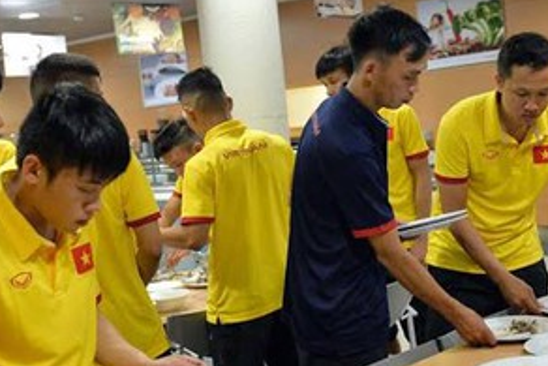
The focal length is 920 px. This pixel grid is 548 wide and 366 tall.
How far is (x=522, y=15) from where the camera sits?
29.2 ft

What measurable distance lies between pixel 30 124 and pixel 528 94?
1.70 m

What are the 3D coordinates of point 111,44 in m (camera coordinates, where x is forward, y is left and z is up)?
(13.82, 2.35, 2.03)

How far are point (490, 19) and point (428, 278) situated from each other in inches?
281

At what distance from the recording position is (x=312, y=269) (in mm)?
2613

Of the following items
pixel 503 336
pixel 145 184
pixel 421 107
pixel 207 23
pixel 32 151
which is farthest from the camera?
pixel 421 107

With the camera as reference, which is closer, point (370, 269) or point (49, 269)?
point (49, 269)

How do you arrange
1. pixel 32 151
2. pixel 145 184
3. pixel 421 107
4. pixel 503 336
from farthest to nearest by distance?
1. pixel 421 107
2. pixel 145 184
3. pixel 503 336
4. pixel 32 151

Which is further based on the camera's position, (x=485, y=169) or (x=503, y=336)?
(x=485, y=169)

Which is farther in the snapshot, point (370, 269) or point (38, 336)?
point (370, 269)

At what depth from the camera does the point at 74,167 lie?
69.8 inches

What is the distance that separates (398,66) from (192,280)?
218cm

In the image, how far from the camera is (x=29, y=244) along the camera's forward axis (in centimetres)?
181

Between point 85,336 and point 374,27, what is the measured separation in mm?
1133

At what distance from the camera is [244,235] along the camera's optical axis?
137 inches

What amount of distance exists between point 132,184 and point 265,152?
2.42 ft

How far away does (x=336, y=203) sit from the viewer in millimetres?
2538

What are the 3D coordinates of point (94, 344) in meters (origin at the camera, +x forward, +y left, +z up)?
(2.02, 0.38, -0.35)

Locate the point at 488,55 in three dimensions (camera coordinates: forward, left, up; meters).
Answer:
(9.24, -2.19, 1.30)

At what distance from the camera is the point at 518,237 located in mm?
3223

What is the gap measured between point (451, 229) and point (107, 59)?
1151cm

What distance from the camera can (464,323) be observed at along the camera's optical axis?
2478 mm

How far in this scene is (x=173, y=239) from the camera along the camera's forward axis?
141 inches
